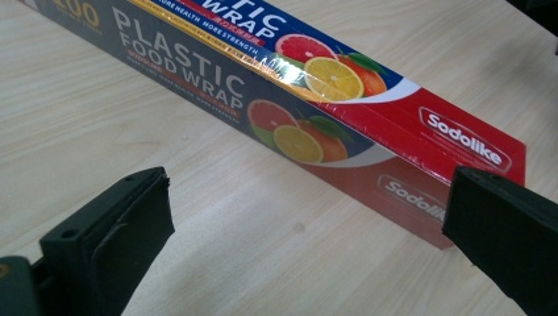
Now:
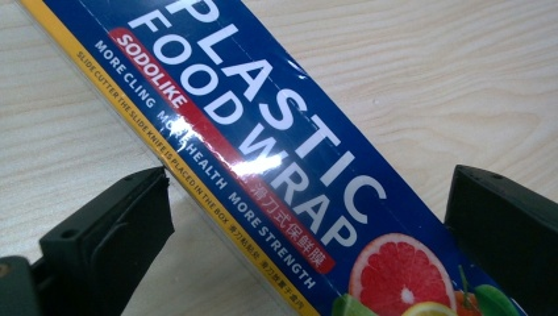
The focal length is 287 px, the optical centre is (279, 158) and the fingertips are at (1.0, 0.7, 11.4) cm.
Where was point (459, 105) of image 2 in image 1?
[343, 26]
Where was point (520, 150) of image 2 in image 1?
[390, 44]
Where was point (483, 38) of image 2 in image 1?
out of view
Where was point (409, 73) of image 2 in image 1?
[304, 13]
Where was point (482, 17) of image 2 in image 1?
out of view
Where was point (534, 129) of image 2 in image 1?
[395, 33]
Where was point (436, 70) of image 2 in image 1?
[321, 11]
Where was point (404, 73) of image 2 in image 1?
[301, 14]
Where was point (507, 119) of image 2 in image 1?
[376, 29]
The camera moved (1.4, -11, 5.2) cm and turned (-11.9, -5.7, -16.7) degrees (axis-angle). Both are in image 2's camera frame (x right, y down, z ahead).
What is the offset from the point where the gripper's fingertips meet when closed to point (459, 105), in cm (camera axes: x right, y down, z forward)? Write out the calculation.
In image 1: (343, 26)
Lens distortion: small
With the camera's turn undone = (343, 26) rotated by (11.9, 5.7, 16.7) degrees = (435, -27)
Parallax in y = -27 - 105 = -132 px
Pixels from centre = -27 - 158 = -185 px
Depth = (focal length * move down - pixels from centre * move ahead) / parallax = (287 * (-11) - (-185) * 5.2) / (-132) = (-3157 - (-962)) / (-132) = -2195 / (-132) = 16.6 cm
Right of the camera = (x - centre x) * depth / focal length = (459 - 279) * 16.6 / 287 = 10.4 cm
Down from the camera = (y - centre y) * depth / focal length = (105 - 158) * 16.6 / 287 = -3.1 cm
Offset = (right, down, depth) - fingertips = (10.4, -3.1, 16.6) - (1.0, 0.7, 11.4) = (9.4, -3.8, 5.2) cm
If I closed now, would that point be between the fingertips? no
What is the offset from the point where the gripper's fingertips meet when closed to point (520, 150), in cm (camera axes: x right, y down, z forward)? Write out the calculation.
In image 1: (390, 44)
Lens distortion: small
With the camera's turn undone = (390, 44) rotated by (11.9, 5.7, 16.7) degrees = (481, 9)
Parallax in y = 9 - 150 = -141 px
Pixels from centre = 9 - 158 = -149 px
Depth = (focal length * move down - pixels from centre * move ahead) / parallax = (287 * (-11) - (-149) * 5.2) / (-141) = (-3157 - (-774.8)) / (-141) = -2382.2 / (-141) = 16.9 cm
Right of the camera ≈ 14.4 cm
Down from the camera ≈ -0.4 cm
Offset = (right, down, depth) - fingertips = (14.4, -0.4, 16.9) - (1.0, 0.7, 11.4) = (13.4, -1.1, 5.5) cm
If I closed now, would that point be between the fingertips? no
